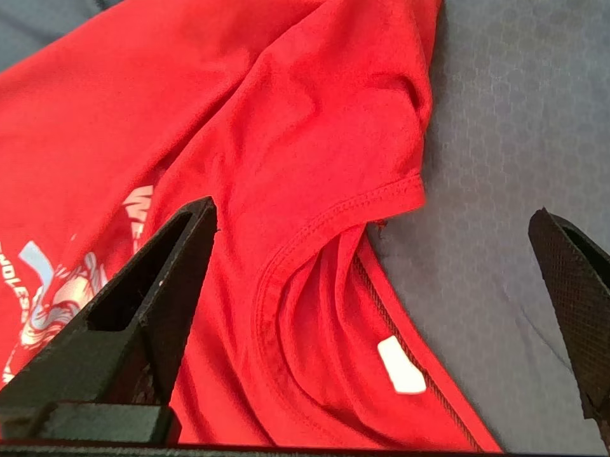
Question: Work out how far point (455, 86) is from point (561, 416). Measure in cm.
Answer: 16 centimetres

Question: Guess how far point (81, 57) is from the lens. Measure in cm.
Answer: 24 centimetres

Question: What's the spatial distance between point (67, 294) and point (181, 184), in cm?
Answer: 12 centimetres

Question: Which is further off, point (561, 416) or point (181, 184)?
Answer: point (181, 184)

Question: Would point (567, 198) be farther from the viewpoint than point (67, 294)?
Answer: no

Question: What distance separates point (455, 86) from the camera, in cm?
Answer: 18 centimetres

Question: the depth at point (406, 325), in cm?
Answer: 20 centimetres

